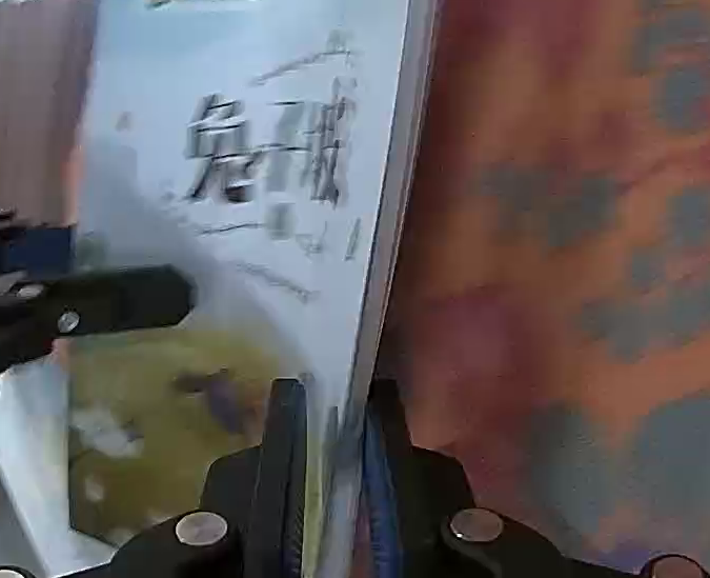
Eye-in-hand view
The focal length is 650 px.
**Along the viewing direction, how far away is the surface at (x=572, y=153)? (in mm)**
123

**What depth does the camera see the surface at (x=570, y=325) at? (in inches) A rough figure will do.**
5

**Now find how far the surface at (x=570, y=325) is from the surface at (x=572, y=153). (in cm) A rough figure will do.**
3

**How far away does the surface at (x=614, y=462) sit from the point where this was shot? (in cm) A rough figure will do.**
12

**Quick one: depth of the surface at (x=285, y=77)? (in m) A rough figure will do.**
0.16

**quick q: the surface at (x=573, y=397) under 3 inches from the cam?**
no

